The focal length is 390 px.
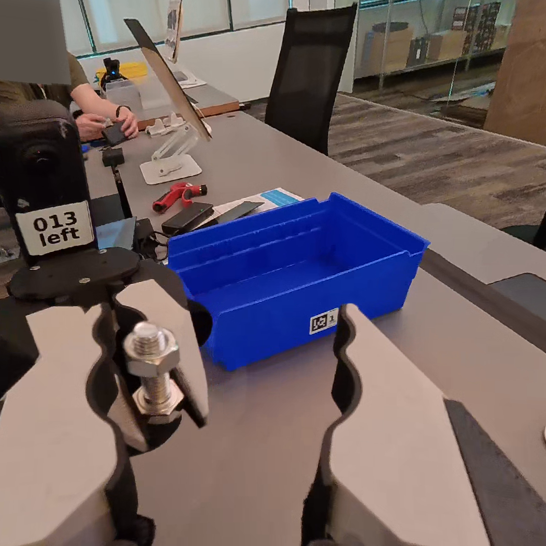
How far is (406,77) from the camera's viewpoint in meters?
5.662

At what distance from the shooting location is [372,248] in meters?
0.610

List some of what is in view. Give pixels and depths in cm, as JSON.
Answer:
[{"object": "tabletop", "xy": [239, 470], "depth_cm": 35.8}]

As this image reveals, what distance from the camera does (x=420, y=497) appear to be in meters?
0.066

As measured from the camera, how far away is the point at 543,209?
2.376 meters

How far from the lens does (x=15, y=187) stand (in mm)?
196

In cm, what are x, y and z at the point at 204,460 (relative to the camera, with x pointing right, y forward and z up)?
(-7.2, 36.8, -19.5)

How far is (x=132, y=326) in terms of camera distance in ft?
0.596

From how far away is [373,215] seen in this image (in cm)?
59.5

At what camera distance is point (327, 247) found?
0.707 m
